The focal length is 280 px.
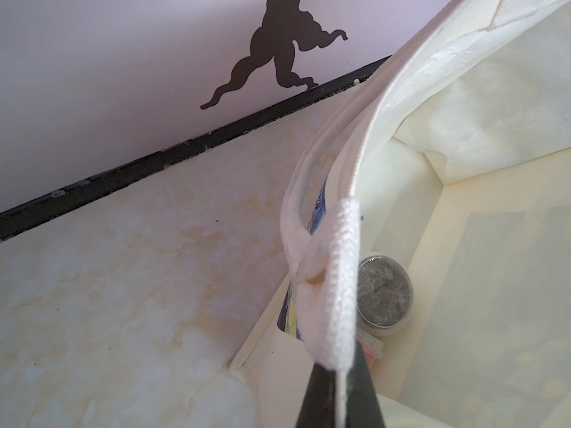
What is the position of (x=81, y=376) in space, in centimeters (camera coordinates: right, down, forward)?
(-19.0, 14.6, 31.7)

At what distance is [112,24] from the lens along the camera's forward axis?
289mm

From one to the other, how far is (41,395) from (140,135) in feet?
0.871

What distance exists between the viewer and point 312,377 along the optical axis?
0.261 feet

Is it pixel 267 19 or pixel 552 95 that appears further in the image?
pixel 267 19

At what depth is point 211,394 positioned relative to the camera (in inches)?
12.27

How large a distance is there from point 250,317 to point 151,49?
0.291 m

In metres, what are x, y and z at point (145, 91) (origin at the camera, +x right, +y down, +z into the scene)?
(-0.156, -0.133, 0.354)

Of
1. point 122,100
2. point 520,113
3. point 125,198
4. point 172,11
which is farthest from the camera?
point 125,198

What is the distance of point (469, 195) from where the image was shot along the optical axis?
0.305 metres

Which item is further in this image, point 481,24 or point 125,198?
point 125,198

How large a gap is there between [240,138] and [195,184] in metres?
0.088

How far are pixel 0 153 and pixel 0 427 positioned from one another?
0.772 feet

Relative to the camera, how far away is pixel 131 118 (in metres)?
0.370

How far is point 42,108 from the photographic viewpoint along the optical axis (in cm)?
31.8

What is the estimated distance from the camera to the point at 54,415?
0.306m

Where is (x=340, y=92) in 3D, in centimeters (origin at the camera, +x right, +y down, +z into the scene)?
(9.5, -19.2, 46.2)

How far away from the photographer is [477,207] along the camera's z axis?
0.940 feet

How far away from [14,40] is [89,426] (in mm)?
319

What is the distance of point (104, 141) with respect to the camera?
1.232 feet

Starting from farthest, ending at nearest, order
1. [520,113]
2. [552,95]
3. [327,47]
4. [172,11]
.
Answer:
[327,47]
[172,11]
[520,113]
[552,95]

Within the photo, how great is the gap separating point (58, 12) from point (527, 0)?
0.339 meters

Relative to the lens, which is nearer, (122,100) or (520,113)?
(520,113)
